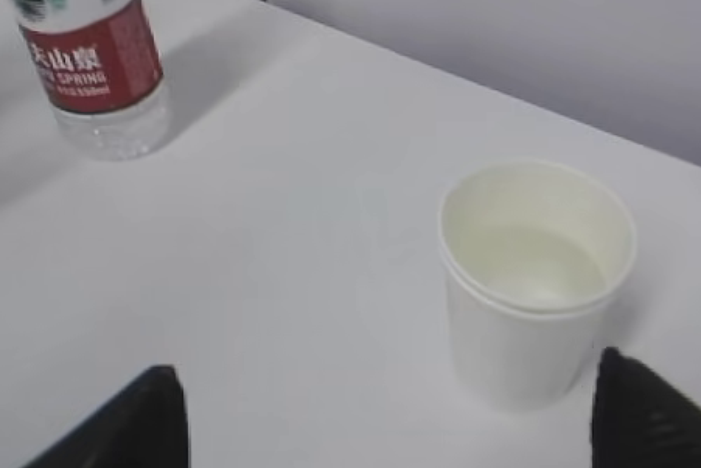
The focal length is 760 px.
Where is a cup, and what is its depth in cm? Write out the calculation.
Position in the image: (538, 241)
Edges: (529, 160), (555, 398)
Apparent size = sqrt((555 - 529)**2 + (398 - 160)**2) = 239 px
Physical size ~ 10.2 cm
Distance = focal length * physical size / apparent size = 760 * 10.2 / 239 = 32.4 cm
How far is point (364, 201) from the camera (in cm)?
42.3
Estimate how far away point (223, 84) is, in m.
0.503
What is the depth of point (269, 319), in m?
0.367
